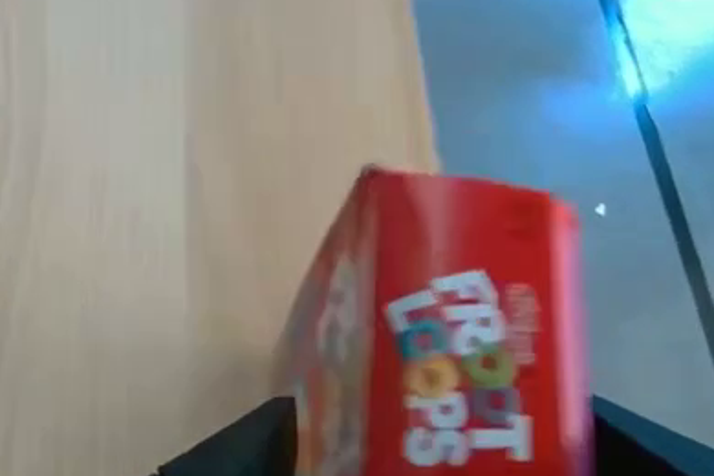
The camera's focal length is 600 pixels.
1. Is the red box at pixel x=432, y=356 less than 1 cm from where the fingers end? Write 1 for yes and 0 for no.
0
